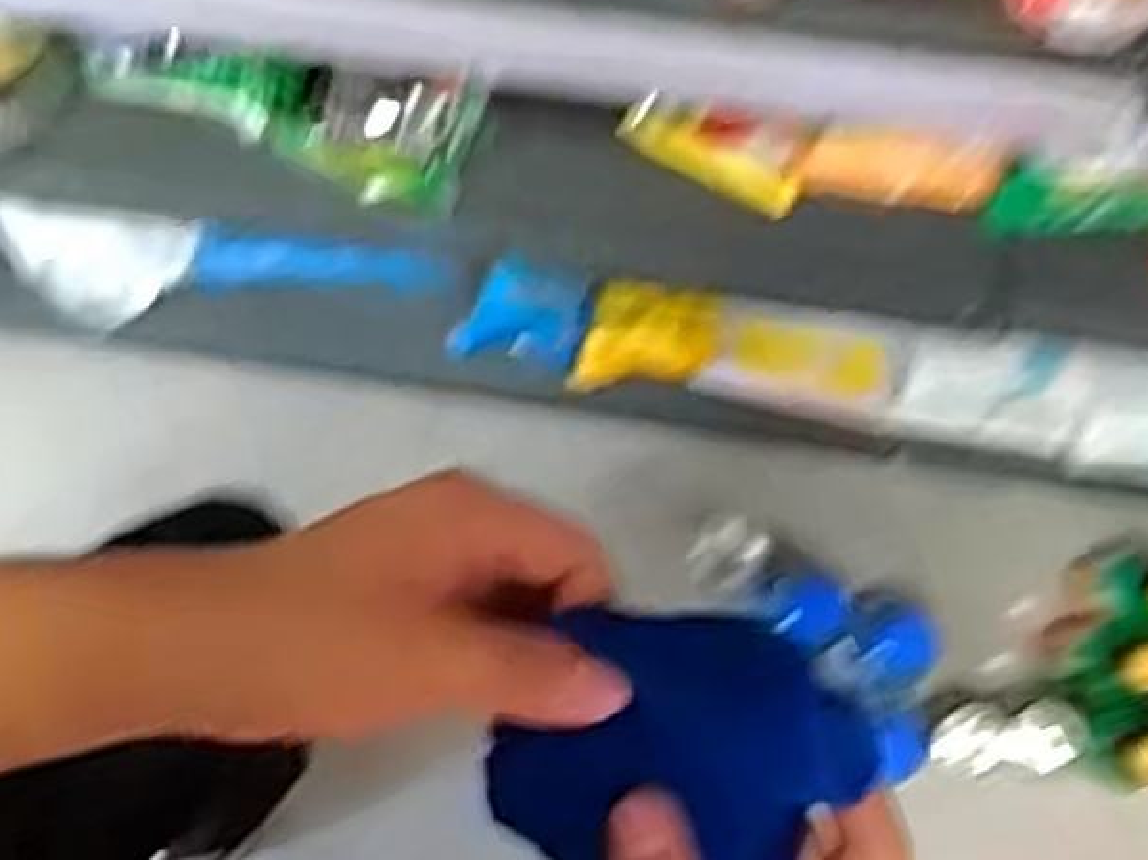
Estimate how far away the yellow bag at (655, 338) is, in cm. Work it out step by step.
Edge pixels: (579, 339), (722, 339)
Physical size ≈ 11.7 cm
Apparent size = 722 - 579 = 143 px
Focal length ≈ 1380 px
Distance = focal length · physical size / apparent size = 1380 · 11.7 / 143 = 112.9 cm
